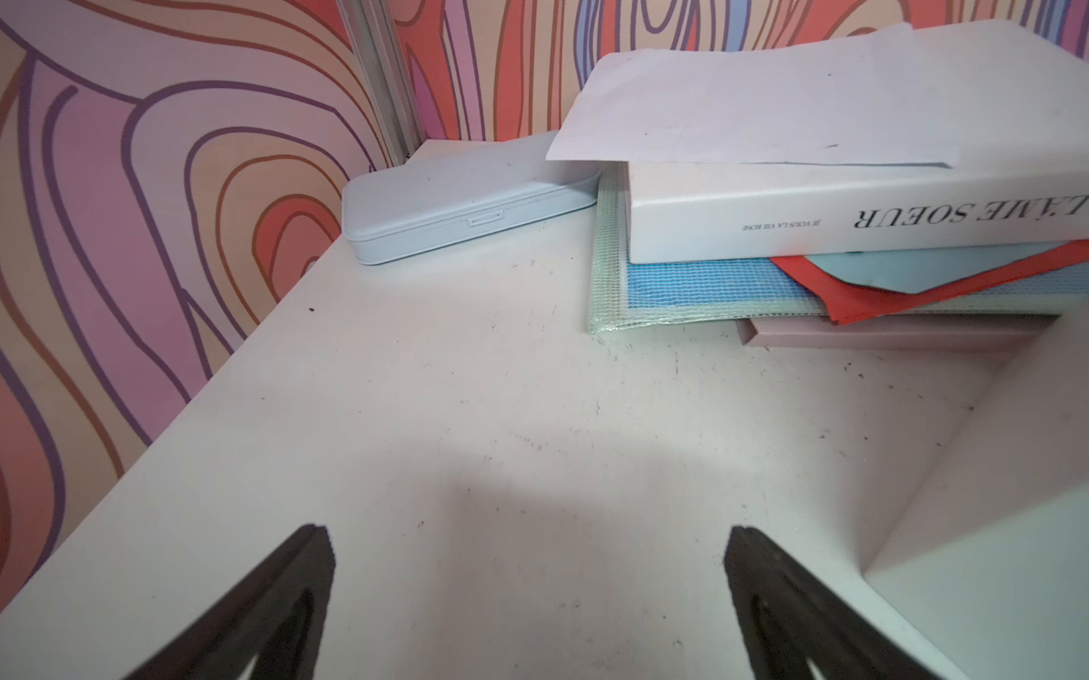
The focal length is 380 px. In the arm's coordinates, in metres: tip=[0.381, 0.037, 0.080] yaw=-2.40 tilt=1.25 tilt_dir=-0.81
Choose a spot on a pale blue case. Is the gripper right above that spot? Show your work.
Pale blue case: at (421, 206)
Going straight down, the gripper lands at: (557, 611)
Error right in the image ≈ -0.091 m
Error up in the image ≈ 0.225 m
Image right, in the arm's axes = (cos(yaw), sin(yaw)) = (cos(-2.40), sin(-2.40)) = (-0.737, -0.675)
Image up, in the arm's axes = (-sin(yaw), cos(yaw)) = (0.675, -0.737)
Move = error right × image right + error up × image up = -0.091 × (-0.737, -0.675) + 0.225 × (0.675, -0.737) = (0.219, -0.104) m
Goal = tip + move = (0.381, 0.037) + (0.219, -0.104) = (0.600, -0.067) m
Distance to move = √(0.219² + (-0.104)²) = 0.242 m
Lined up (within 0.02 m)? 0.242 ≥ 0.02, so no
